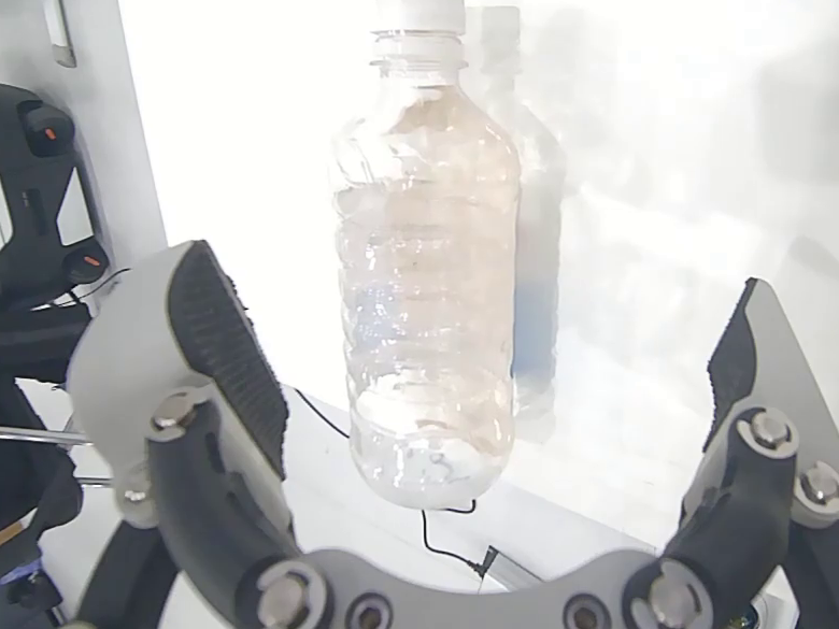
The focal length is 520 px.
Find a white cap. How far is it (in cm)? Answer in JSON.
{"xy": [410, 10], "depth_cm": 14.6}
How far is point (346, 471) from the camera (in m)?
1.40
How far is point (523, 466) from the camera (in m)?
0.24
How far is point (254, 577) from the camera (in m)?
0.06
